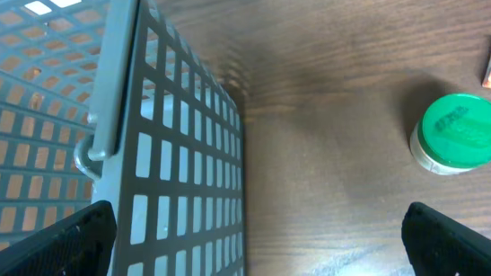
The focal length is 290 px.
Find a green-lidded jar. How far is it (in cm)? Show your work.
Position in the image: (460, 136)
Opposite edges: (440, 98), (474, 167)
Apparent size = √((474 - 440)² + (167 - 98)²) = 77 px
True size ≈ 6.5 cm
Depth = focal length · true size / apparent size = 290 · 6.5 / 77 = 24.5 cm
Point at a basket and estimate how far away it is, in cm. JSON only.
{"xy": [100, 103], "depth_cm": 13.1}
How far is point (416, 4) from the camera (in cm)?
38.4
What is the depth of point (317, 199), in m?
0.357
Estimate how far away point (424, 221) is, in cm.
8.3
